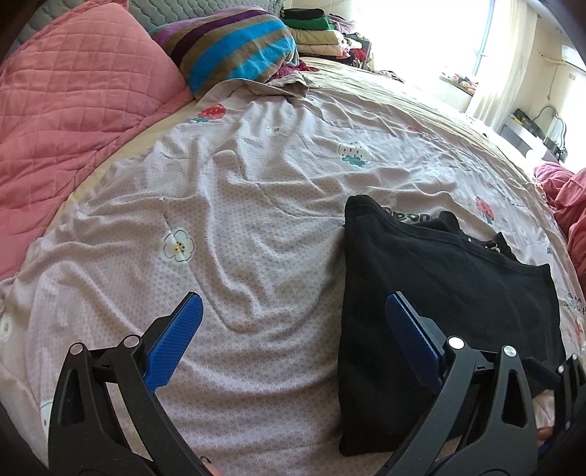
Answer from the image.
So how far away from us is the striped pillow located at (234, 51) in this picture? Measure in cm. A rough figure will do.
41 centimeters.

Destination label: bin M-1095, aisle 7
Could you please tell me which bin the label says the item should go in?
Bin M-1095

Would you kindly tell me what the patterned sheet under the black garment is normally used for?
It is normally used to cover a bed so that people can sleep on it comfortably.

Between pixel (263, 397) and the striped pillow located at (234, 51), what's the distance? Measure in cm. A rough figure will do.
63 centimeters.

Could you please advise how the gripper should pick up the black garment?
Pinch a fold of the fabric gently and lift it slowly so it doesn't drag the bedding along.

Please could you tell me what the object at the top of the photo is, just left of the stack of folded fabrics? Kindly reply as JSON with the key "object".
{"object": "striped pillow"}

